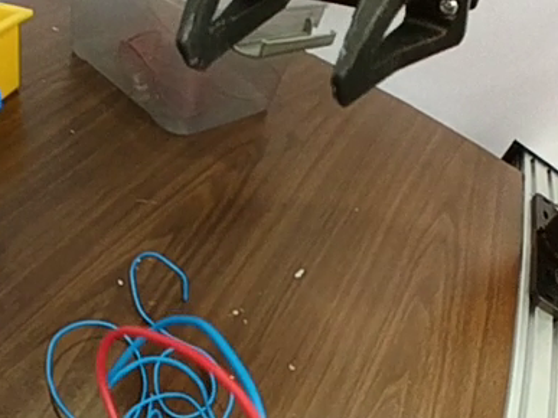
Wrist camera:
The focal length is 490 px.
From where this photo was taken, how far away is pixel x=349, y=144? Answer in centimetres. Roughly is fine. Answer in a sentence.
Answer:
Its depth is about 49 centimeters.
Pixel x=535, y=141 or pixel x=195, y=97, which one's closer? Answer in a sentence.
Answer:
I'd say pixel x=195, y=97.
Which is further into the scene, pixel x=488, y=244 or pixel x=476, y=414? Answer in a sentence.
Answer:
Pixel x=488, y=244 is the farther one.
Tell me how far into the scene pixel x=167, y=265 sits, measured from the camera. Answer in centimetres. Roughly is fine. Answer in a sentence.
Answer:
It's roughly 31 centimeters from the lens.
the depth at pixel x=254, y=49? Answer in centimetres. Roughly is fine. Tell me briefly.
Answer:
Close to 35 centimeters.
